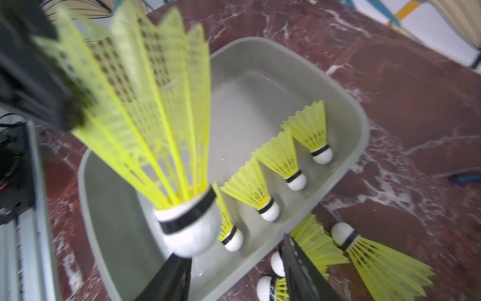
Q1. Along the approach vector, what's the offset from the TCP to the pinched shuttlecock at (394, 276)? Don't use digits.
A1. Three centimetres

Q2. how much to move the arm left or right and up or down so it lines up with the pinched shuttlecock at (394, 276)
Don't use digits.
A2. Fifteen centimetres to the right, then eight centimetres down

